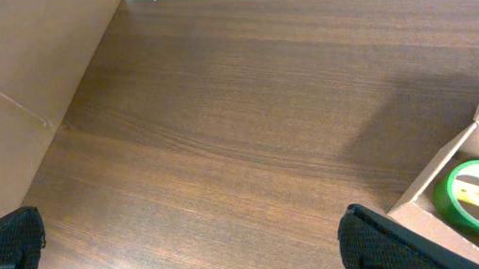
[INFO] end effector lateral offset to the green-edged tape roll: Right by 32.8 cm.
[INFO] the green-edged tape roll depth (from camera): 39.0 cm.
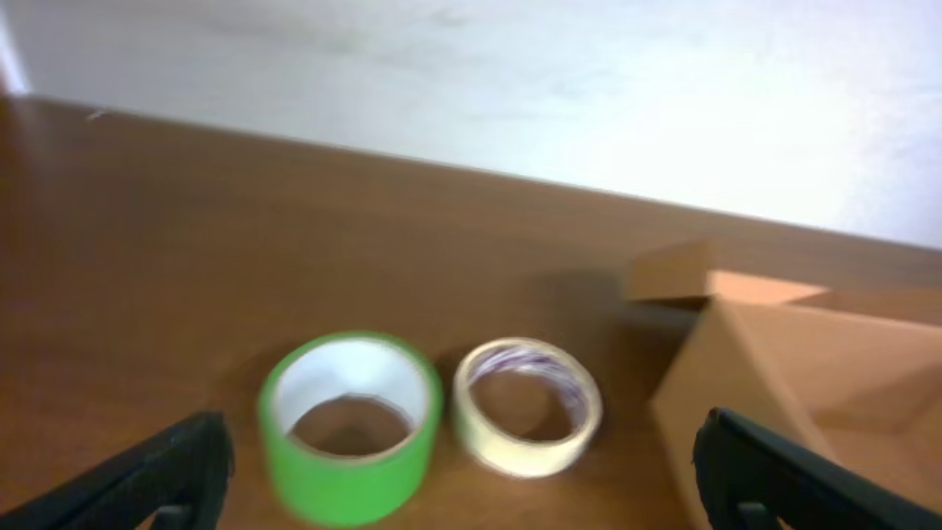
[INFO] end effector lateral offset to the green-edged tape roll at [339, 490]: Left by 6.1 cm.
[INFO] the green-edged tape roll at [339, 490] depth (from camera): 22.0 cm.
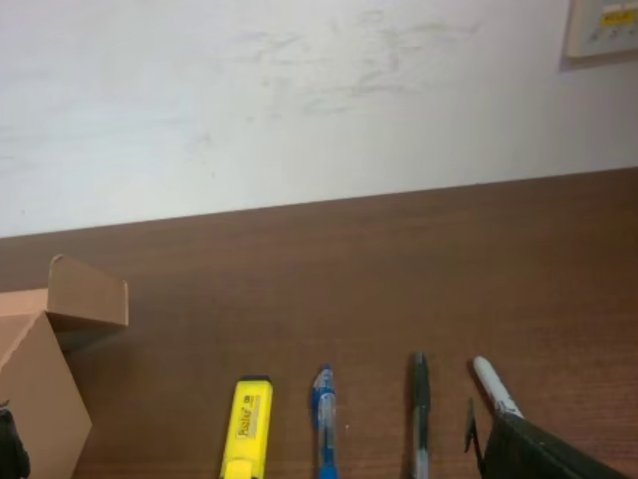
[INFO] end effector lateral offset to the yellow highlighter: Left by 0.3 cm.
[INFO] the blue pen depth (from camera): 31.6 cm.
